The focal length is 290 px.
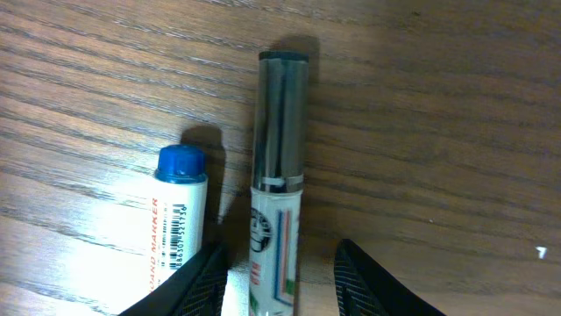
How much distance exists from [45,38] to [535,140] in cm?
15.9

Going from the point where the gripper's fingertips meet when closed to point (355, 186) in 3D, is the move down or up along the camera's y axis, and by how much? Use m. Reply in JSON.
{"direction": "up", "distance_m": 0.025}

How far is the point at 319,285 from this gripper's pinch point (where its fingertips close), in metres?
0.020

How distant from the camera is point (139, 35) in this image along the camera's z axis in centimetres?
8.5

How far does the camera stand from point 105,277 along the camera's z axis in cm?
9.9

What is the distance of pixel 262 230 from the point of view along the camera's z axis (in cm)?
8.2

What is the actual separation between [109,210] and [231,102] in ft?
0.180

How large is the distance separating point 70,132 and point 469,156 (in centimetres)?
13.0

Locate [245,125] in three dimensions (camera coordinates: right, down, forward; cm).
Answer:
(-1.0, -1.0, 9.0)

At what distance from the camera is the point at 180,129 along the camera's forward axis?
0.090 meters

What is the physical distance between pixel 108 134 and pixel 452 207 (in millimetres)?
117

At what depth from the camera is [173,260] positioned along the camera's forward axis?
0.083 metres

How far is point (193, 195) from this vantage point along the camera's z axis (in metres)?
0.080

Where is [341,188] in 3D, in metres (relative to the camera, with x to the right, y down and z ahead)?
(0.021, 0.011, 0.095)

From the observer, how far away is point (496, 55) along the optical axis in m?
0.089

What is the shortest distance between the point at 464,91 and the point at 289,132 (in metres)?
0.059

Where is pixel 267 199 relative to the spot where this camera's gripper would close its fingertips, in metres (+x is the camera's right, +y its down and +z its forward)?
(-0.003, -0.023, -0.014)

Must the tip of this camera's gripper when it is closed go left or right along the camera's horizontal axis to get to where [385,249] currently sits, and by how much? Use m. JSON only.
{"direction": "right", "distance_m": 0.038}

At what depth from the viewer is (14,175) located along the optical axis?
0.091m

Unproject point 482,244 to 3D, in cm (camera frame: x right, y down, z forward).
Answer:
(7.3, 3.1, 10.0)

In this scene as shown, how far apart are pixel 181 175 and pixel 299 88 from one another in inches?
1.60

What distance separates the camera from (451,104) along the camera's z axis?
0.091 m
